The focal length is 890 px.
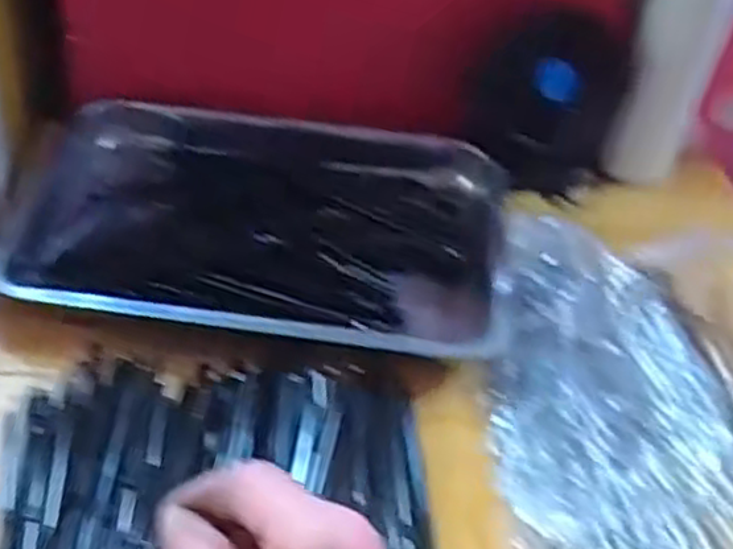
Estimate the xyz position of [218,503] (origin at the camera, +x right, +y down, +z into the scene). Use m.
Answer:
(-0.052, 0.081, 0.309)

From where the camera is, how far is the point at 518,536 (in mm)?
487

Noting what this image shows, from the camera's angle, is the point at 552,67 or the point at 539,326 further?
the point at 552,67

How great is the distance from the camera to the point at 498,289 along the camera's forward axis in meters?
0.60

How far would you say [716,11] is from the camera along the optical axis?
69.6cm

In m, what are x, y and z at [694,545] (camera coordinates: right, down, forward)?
(0.175, 0.147, 0.495)

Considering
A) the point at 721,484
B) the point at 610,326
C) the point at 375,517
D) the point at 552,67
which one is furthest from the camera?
the point at 552,67

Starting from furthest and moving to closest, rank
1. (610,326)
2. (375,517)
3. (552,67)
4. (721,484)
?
(552,67) → (610,326) → (721,484) → (375,517)

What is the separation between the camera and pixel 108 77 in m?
0.73

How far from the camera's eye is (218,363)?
1.798 feet

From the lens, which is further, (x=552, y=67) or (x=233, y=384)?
(x=552, y=67)

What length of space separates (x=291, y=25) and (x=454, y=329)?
33.4 cm

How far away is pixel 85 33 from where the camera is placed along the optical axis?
0.71 m

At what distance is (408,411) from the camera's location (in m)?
0.54

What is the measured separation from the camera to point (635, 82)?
2.425 ft

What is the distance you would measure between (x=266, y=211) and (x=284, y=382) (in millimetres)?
176

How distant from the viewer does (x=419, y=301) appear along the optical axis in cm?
63.3

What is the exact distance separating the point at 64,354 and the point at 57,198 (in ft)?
0.52

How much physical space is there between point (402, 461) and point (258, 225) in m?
0.22

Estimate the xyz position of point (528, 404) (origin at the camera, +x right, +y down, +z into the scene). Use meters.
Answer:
(0.099, 0.080, 0.556)

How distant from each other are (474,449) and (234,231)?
0.776ft

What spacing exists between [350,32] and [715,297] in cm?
38.2

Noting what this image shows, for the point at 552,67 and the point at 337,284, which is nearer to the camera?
the point at 337,284
